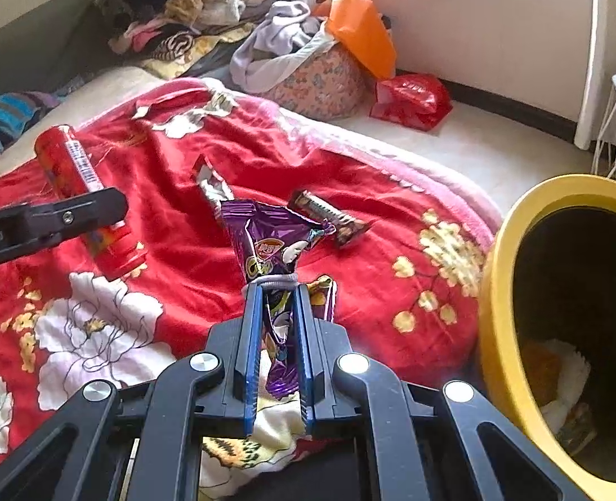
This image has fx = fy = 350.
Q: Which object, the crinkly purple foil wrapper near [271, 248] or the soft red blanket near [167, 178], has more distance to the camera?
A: The soft red blanket is farther.
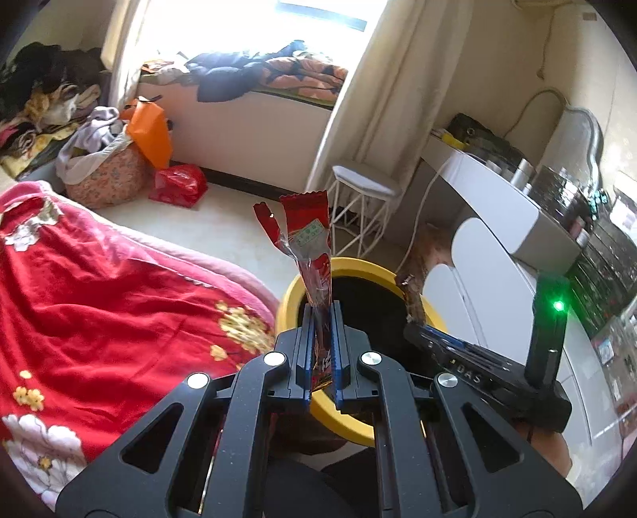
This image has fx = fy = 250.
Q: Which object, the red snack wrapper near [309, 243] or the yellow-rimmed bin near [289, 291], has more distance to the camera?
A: The yellow-rimmed bin is farther.
